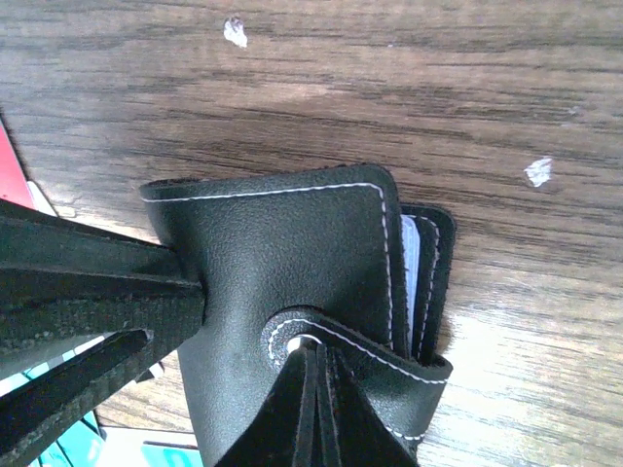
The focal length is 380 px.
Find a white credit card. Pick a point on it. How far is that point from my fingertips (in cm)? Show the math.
Where the fingertips would meet: at (315, 370), depth ~ 9.5 cm
White credit card: at (410, 229), depth ~ 8.8 cm
Ahead = object depth - fingertip depth = 8.8 - 9.5 = -0.7 cm
Right of the fingertips ~ 2.2 cm
Down from the fingertips ~ -3.5 cm
Total distance = sqrt(ahead**2 + right**2 + down**2) = sqrt((-0.7)**2 + 2.2**2 + (-3.5)**2) = 4.2 cm
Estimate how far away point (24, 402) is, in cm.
8.0
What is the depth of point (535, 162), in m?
0.080
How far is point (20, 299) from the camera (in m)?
0.062
